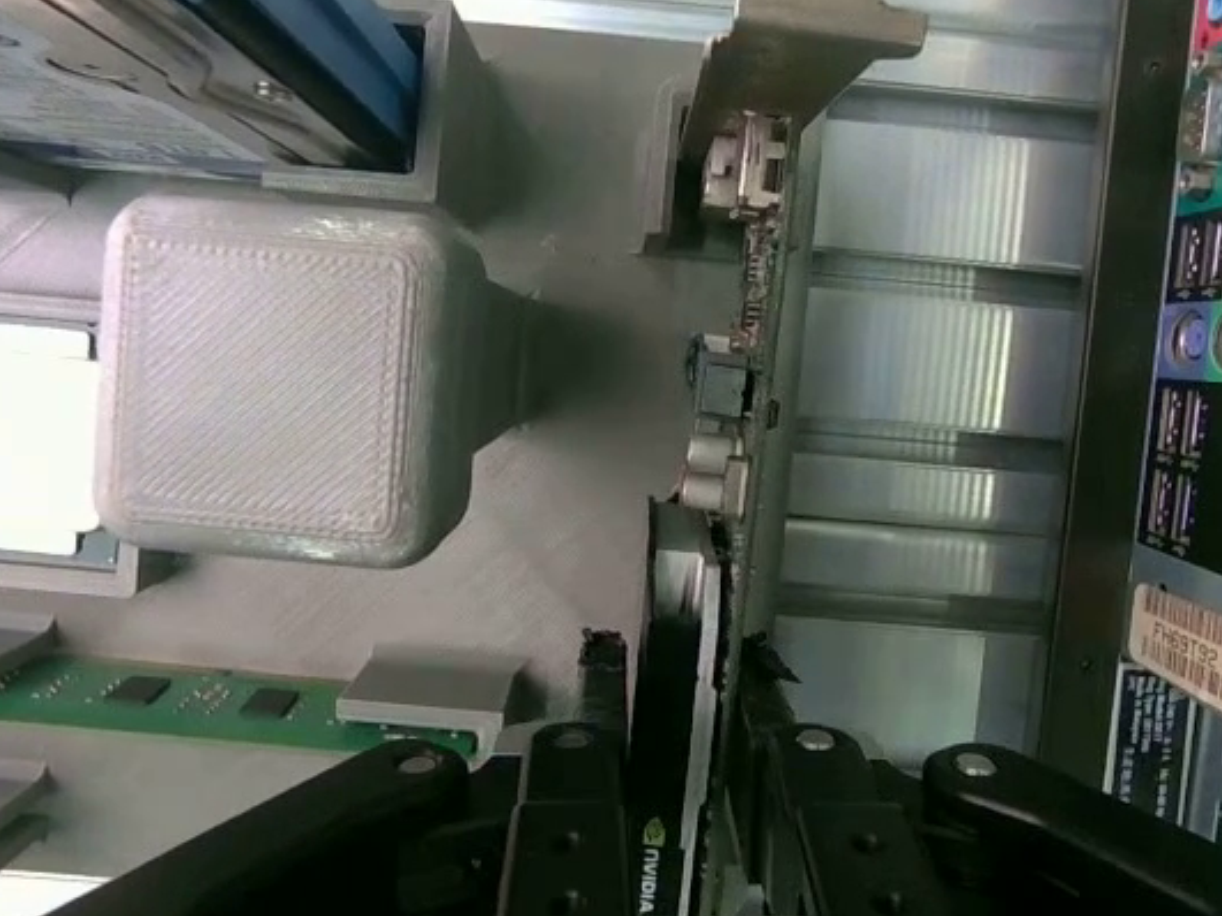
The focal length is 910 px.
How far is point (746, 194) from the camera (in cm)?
13.3
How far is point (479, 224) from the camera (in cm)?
20.8
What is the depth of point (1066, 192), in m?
0.215
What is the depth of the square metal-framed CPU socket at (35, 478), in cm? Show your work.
Physical size ≈ 6.5 cm
Opposite edges: (35, 298), (35, 590)
Size in pixels = 590 - 298 = 292 px
Distance = focal length · physical size / size in pixels = 910 · 6.5 / 292 = 20.3 cm
